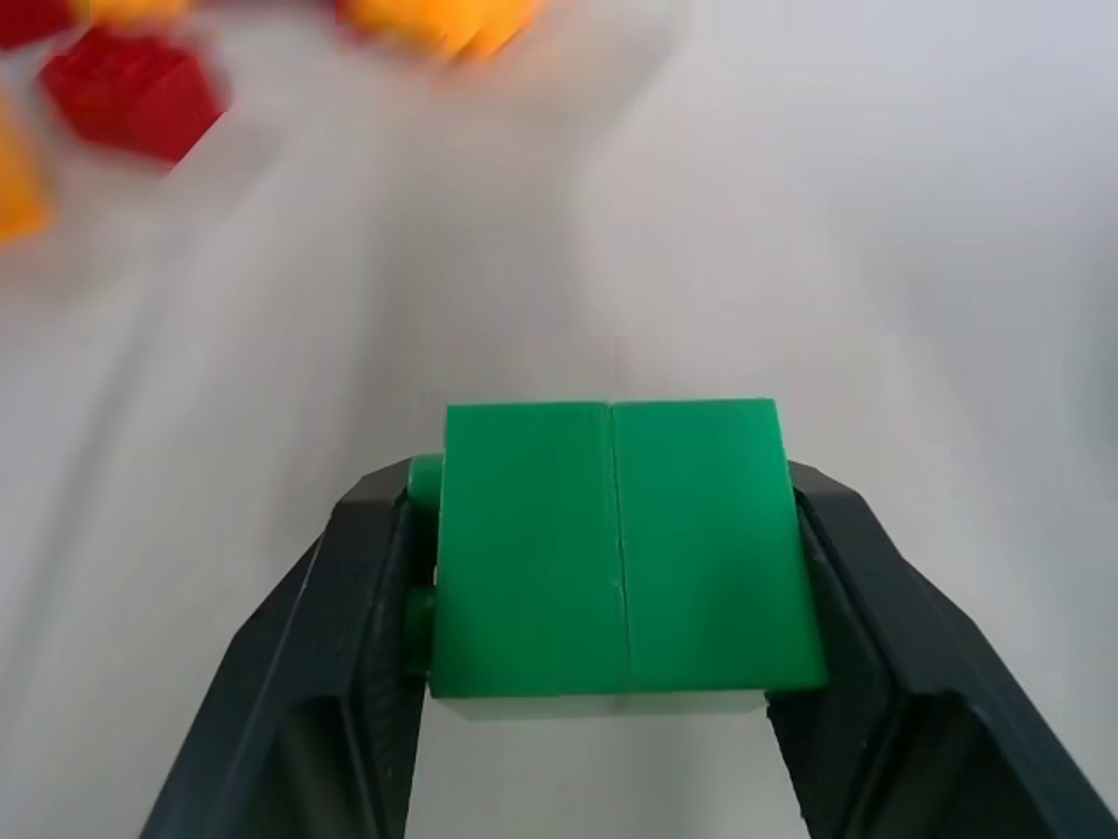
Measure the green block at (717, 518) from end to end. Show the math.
True span ≈ 3.1 cm
Opposite edges: (709, 402), (729, 688)
Span in the image = √((729 − 709)² + (688 − 402)²) = 287 px
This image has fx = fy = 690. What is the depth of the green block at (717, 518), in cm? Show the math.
Depth = focal length × true span / span in the image = 690 × 3.1 / 287 = 7.5 cm
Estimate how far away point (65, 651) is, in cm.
11.7
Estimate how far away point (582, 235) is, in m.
0.176
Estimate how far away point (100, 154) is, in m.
0.185
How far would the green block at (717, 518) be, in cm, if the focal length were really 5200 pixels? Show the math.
Depth = focal length × true span / span in the image = 5200 × 3.1 / 287 = 56.2 cm
